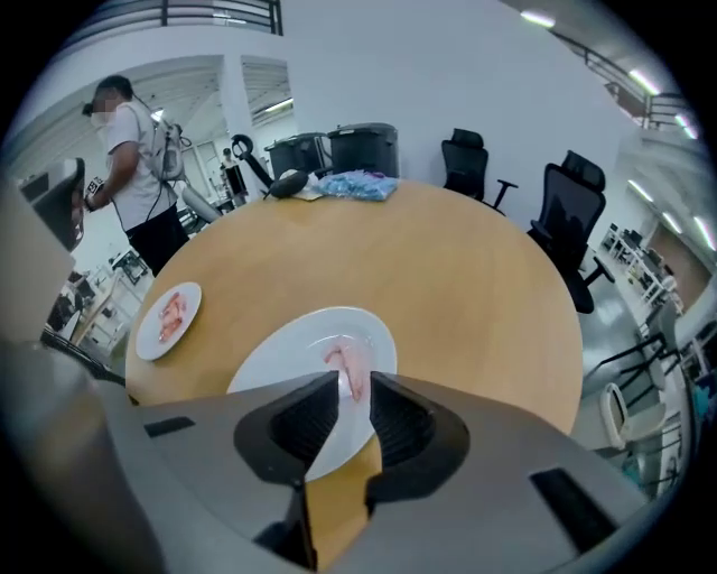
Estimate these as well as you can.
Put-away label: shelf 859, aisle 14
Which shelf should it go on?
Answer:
Shelf 859
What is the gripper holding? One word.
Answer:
Nothing
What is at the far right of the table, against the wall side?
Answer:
It is a black office chair with armrests.
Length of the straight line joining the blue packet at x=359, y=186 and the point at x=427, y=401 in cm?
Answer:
about 51.5 cm
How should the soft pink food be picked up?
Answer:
Grip it gently so that it isn't crushed or torn.
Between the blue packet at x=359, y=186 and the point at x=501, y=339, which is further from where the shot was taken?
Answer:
the blue packet at x=359, y=186
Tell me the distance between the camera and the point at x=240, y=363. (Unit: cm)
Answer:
about 15.1 cm
